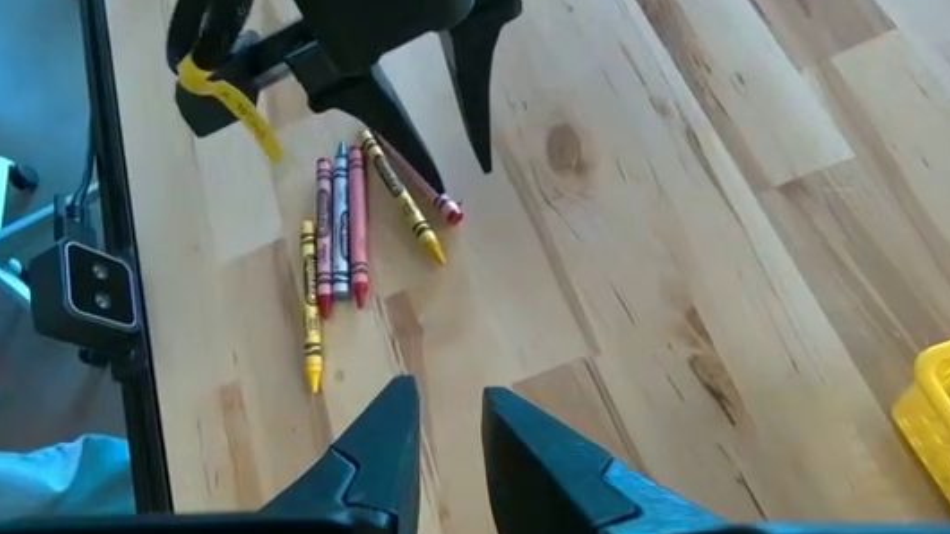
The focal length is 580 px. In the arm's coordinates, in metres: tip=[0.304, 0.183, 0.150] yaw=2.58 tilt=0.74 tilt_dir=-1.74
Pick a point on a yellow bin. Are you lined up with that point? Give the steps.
Yellow bin: pixel (932, 405)
Spot straight below the gripper: (555, 456)
Gap right in the picture ≈ 0.117 m
Gap up in the picture ≈ 0.009 m
Picture right, in the arm's axes = (cos(yaw), sin(yaw)) = (cos(2.58), sin(2.58)) = (-0.846, 0.533)
Picture up, in the arm's axes = (-sin(yaw), cos(yaw)) = (-0.533, -0.846)
Move = gap right × picture right + gap up × picture up = 0.117 × (-0.846, 0.533) + 0.009 × (-0.533, -0.846) = (-0.104, 0.055) m
Goal = tip + move = (0.304, 0.183) + (-0.104, 0.055) = (0.200, 0.238) m
Distance to move = √((-0.104)² + 0.055²) = 0.118 m
Lined up (within 0.02 m)? 0.118 ≥ 0.02, so no
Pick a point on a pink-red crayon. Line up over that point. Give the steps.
Pink-red crayon: pixel (359, 249)
Spot straight below the gripper: (555, 456)
Gap right in the picture ≈ -0.089 m
Gap up in the picture ≈ 0.104 m
Picture right, in the arm's axes = (cos(yaw), sin(yaw)) = (cos(2.58), sin(2.58)) = (-0.846, 0.533)
Picture up, in the arm's axes = (-sin(yaw), cos(yaw)) = (-0.533, -0.846)
Move = gap right × picture right + gap up × picture up = -0.089 × (-0.846, 0.533) + 0.104 × (-0.533, -0.846) = (0.020, -0.135) m
Goal = tip + move = (0.304, 0.183) + (0.020, -0.135) = (0.324, 0.048) m
Distance to move = √(0.020² + (-0.135)²) = 0.136 m
Lined up before moving (within 0.02 m)? 0.136 ≥ 0.02, so no
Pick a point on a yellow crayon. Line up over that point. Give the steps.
Yellow crayon: pixel (391, 181)
Spot straight below the gripper: (555, 456)
Gap right in the picture ≈ -0.072 m
Gap up in the picture ≈ 0.140 m
Picture right, in the arm's axes = (cos(yaw), sin(yaw)) = (cos(2.58), sin(2.58)) = (-0.846, 0.533)
Picture up, in the arm's axes = (-sin(yaw), cos(yaw)) = (-0.533, -0.846)
Move = gap right × picture right + gap up × picture up = -0.072 × (-0.846, 0.533) + 0.140 × (-0.533, -0.846) = (-0.014, -0.157) m
Goal = tip + move = (0.304, 0.183) + (-0.014, -0.157) = (0.290, 0.026) m
Distance to move = √((-0.014)² + (-0.157)²) = 0.158 m
Lined up before moving (within 0.02 m)? 0.158 ≥ 0.02, so no
